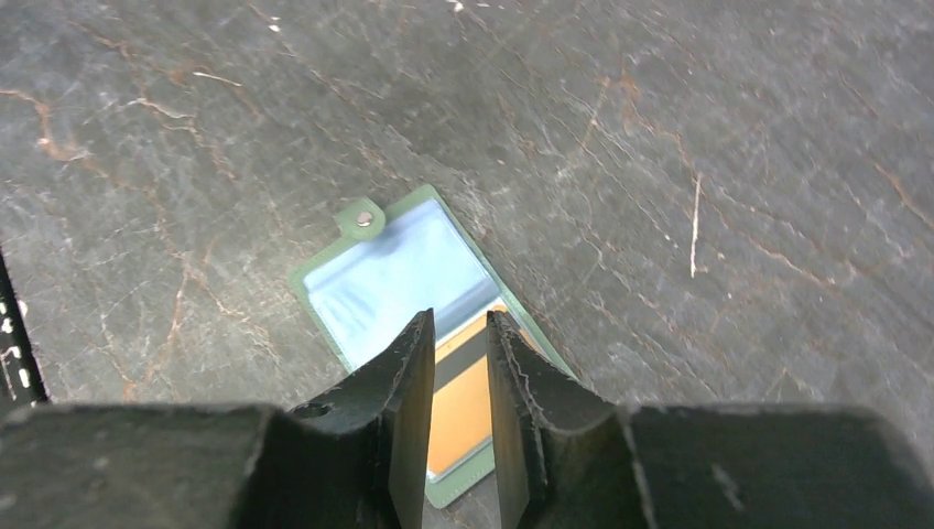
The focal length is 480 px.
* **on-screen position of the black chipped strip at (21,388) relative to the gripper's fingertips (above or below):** below
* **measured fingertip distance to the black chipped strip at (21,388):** 28.3 centimeters
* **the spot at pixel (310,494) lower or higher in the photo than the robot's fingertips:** lower
